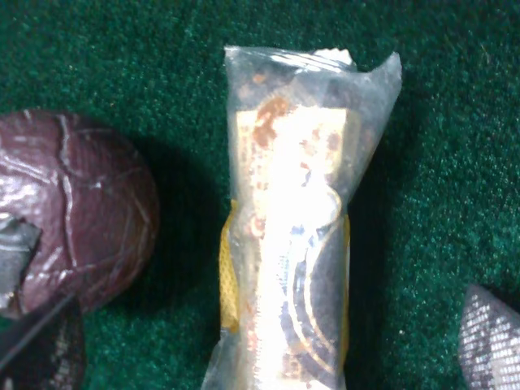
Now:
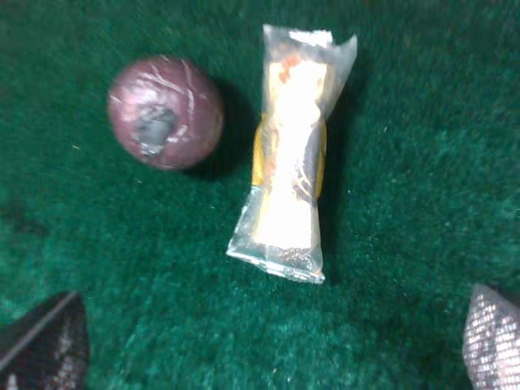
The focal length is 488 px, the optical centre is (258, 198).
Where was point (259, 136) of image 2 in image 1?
[227, 242]
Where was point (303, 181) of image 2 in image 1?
[315, 344]
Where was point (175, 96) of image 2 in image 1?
[34, 190]
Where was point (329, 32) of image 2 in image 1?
[345, 51]
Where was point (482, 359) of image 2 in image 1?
on the gripper
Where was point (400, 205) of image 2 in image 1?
hidden
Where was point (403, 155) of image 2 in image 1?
[497, 261]
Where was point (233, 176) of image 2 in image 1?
[187, 308]
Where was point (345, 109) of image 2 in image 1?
[382, 181]
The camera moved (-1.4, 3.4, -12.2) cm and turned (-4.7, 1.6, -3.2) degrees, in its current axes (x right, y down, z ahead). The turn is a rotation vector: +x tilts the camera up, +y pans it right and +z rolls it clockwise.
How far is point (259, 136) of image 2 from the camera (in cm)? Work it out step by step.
Same point in image 1: (227, 242)
Lens distortion: small
Without the rotation = (227, 242) rotated by (4.7, -1.6, 3.2) degrees = (212, 200)
Shift in y = 200 − 136 = 64 px
Pixels from centre = 200 − 198 = 2 px
Depth = (focal length × move down − pixels from centre × move ahead) ÷ shift = (488 × 3.4 − 2 × (-12.2)) ÷ 64 = (1659.2 − (-24.4)) ÷ 64 = 1683.6 ÷ 64 = 26.3 cm
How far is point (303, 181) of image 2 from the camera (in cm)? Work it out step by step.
Same point in image 1: (315, 344)
Lens distortion: small
Without the rotation = (315, 344) rotated by (4.7, -1.6, 3.2) degrees = (293, 304)
Shift in y = 304 − 181 = 123 px
Pixels from centre = 304 − 198 = 106 px
Depth = (focal length × move down − pixels from centre × move ahead) ÷ shift = (488 × 3.4 − 106 × (-12.2)) ÷ 123 = (1659.2 − (-1293.2)) ÷ 123 = 2952.4 ÷ 123 = 24.0 cm
